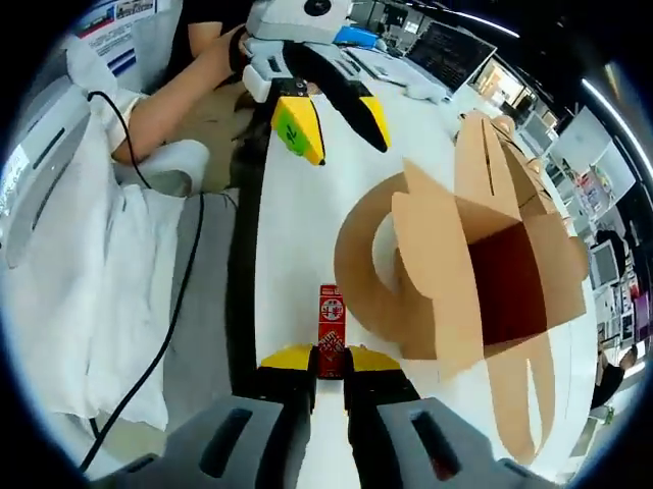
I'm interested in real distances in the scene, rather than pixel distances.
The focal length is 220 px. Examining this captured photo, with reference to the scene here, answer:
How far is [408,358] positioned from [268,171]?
0.681ft

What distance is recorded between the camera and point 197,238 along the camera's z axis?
255mm

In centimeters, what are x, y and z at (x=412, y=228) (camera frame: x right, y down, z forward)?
(2.8, -0.6, 6.8)

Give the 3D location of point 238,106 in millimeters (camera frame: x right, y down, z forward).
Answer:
(-310, -472, 565)

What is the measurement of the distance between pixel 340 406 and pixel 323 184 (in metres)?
0.191

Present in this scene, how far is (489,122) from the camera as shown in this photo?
0.429 ft

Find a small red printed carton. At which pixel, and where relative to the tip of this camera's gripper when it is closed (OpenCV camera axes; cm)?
[332,332], offset (-1.0, -0.7, -1.4)

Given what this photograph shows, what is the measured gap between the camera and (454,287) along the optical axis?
7.3 centimetres

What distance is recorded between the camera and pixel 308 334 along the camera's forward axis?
0.463 ft

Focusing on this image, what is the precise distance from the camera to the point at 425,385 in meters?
0.137

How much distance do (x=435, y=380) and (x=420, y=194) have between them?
155 millimetres

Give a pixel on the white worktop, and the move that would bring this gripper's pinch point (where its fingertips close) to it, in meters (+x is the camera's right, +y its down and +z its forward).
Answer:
[296,224], offset (-0.039, -0.073, 0.049)

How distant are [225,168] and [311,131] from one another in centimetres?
50.2

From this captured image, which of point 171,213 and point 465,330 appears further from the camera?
point 171,213

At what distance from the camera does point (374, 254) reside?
179mm

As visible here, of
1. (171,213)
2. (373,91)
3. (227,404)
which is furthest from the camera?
(373,91)

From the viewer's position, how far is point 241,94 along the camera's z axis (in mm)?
558

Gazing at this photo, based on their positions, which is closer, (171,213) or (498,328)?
(498,328)

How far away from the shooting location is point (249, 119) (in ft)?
2.040
